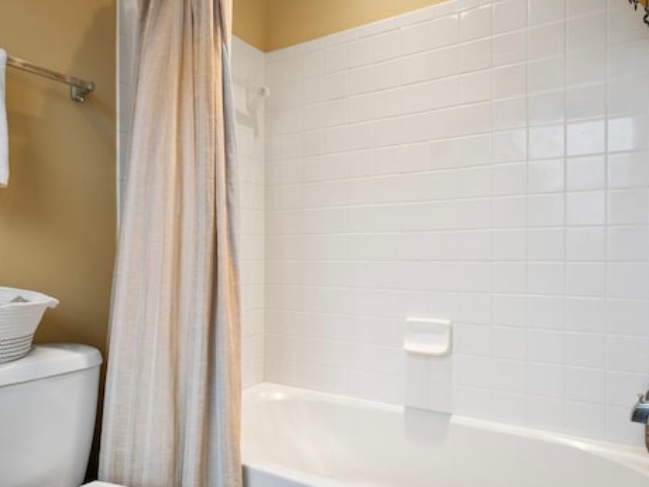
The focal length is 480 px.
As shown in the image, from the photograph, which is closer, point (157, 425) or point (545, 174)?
point (157, 425)

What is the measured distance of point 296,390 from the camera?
2.08 metres

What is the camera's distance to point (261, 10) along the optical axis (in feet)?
7.20

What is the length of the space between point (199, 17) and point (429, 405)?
1.53m

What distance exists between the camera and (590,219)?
1.58m

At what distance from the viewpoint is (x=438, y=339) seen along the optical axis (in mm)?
1805

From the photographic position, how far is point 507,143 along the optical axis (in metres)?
1.70

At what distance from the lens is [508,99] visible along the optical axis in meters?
1.70

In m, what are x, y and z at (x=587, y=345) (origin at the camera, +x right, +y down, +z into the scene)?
(0.84, 0.33, 1.59)

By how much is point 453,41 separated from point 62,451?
1809 millimetres

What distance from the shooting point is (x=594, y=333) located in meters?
1.58

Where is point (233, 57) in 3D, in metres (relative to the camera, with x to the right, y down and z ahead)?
(-0.39, -0.80, 2.02)

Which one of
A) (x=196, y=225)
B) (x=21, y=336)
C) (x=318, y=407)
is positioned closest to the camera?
(x=21, y=336)

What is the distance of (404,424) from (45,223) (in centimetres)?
142

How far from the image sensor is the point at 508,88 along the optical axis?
1704mm

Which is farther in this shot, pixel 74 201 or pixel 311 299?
pixel 311 299

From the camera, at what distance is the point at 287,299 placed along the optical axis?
2.14 meters

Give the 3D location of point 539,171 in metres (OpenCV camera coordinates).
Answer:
(0.72, -0.24, 1.65)

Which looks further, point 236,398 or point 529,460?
point 529,460

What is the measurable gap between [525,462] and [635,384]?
1.39 feet

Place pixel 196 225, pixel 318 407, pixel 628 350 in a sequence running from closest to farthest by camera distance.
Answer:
pixel 196 225 → pixel 628 350 → pixel 318 407

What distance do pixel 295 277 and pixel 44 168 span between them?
3.61 ft

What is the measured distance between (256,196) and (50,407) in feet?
4.07
